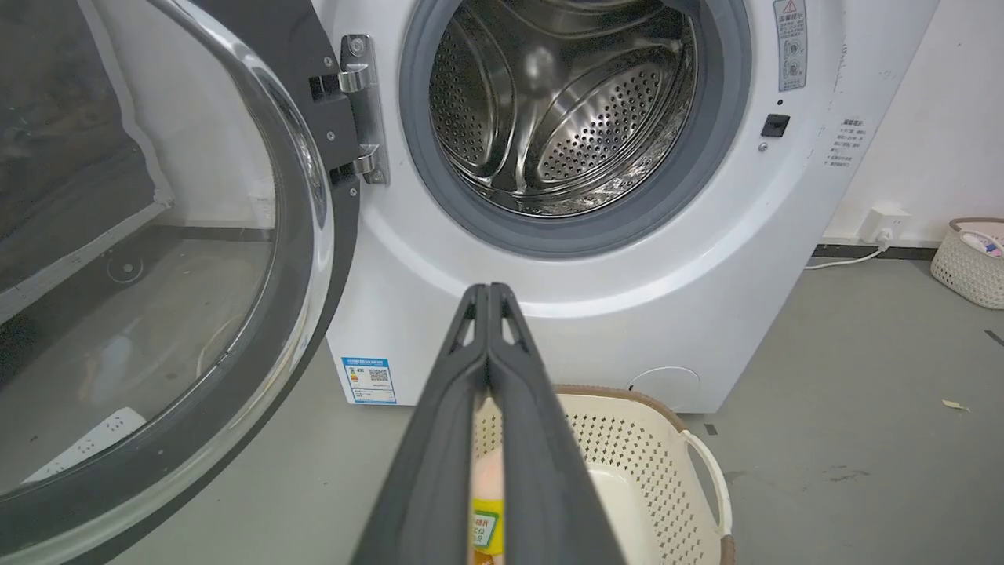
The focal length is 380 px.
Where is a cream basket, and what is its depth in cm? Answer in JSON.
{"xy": [632, 436], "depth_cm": 53.2}
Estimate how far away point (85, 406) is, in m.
0.232
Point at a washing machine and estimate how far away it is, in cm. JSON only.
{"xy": [402, 128], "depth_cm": 38.9}
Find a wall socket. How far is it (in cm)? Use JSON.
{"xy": [887, 218], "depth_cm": 96.8}
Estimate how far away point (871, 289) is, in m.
0.944
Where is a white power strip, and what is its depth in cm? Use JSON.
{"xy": [123, 422], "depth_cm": 25.3}
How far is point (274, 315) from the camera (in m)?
0.302
